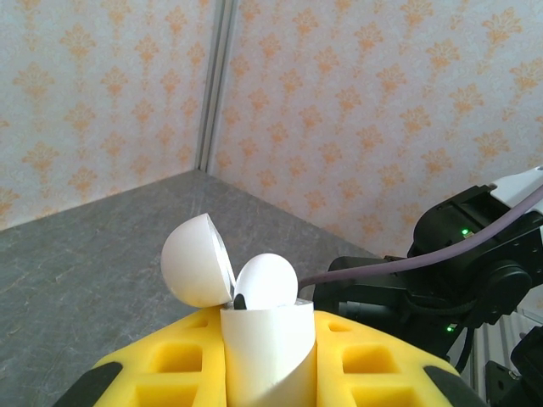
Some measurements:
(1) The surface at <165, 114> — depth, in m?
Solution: about 0.769 m
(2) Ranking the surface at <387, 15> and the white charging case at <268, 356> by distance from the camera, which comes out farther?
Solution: the surface at <387, 15>
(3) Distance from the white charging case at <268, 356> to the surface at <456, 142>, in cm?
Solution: about 68.7 cm
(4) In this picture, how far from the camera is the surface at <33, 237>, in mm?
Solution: about 526 mm
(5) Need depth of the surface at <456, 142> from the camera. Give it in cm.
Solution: about 63.0 cm
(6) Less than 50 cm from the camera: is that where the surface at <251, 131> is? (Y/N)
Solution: N
